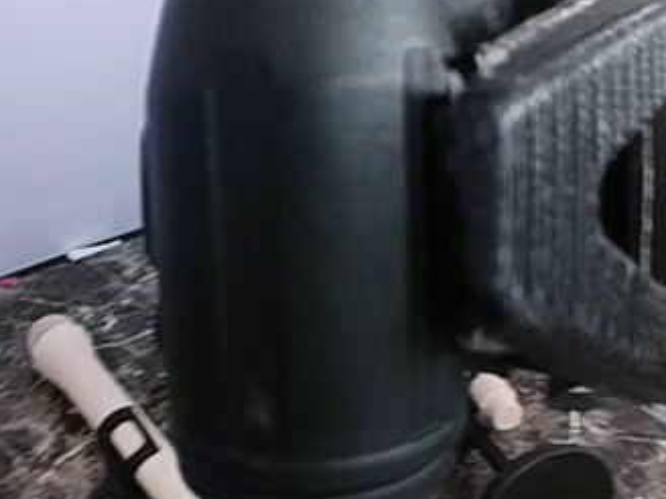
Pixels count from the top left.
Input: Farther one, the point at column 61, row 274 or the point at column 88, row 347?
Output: the point at column 61, row 274
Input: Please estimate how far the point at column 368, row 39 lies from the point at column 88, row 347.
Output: 499 mm
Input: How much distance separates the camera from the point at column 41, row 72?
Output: 573 mm
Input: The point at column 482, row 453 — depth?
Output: 552 mm
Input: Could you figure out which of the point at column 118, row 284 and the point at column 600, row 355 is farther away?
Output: the point at column 118, row 284
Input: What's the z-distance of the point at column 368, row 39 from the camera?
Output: 41 mm
